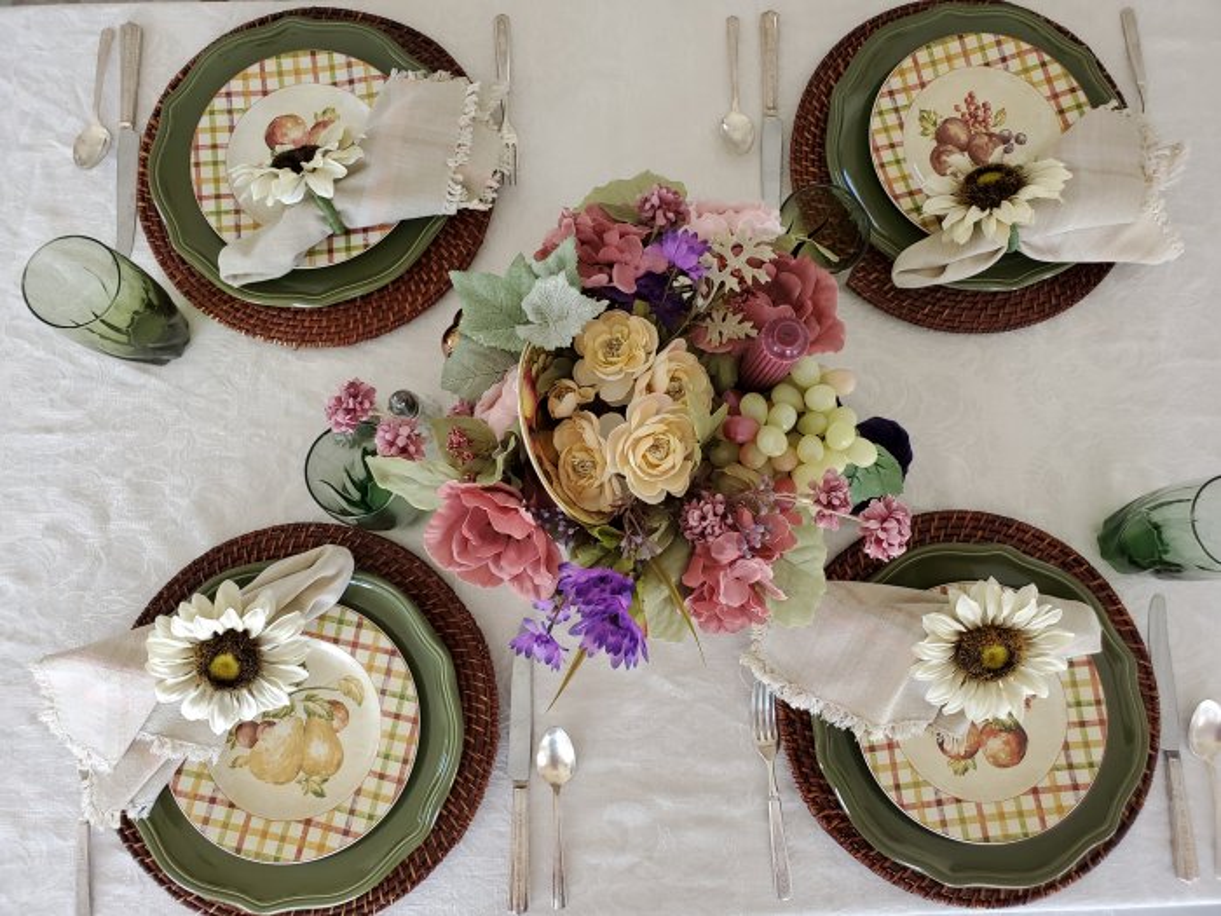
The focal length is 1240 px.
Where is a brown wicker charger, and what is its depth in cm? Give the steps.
Pixel: (806, 737)
Edge pixels: (893, 883), (1040, 531)
Apparent size = sqrt((1040 - 893)^2 + (883 - 531)^2) = 381 px
True size ≈ 32.4 cm
Distance = focal length * true size / apparent size = 1240 * 32.4 / 381 = 105.4 cm
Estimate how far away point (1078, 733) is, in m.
1.025
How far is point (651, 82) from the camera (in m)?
1.176
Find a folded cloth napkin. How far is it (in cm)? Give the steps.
Pixel: (874, 660)
Edge pixels: (752, 670), (1098, 635)
Apparent size = sqrt((1098 - 752)^2 + (670 - 635)^2) = 348 px
True size ≈ 27.9 cm
Distance = focal length * true size / apparent size = 1240 * 27.9 / 348 = 99.4 cm
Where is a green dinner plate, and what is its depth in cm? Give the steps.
Pixel: (384, 836)
Edge pixels: (231, 902), (447, 651)
Apparent size = sqrt((447 - 231)^2 + (902 - 651)^2) = 331 px
True size ≈ 27.3 cm
Distance = focal length * true size / apparent size = 1240 * 27.3 / 331 = 102.3 cm
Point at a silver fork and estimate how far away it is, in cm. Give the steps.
Pixel: (773, 792)
Edge pixels: (757, 681), (784, 899)
Apparent size = sqrt((784 - 757)^2 + (899 - 681)^2) = 220 px
True size ≈ 18.6 cm
Distance = focal length * true size / apparent size = 1240 * 18.6 / 220 = 104.8 cm
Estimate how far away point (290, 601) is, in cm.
100.7
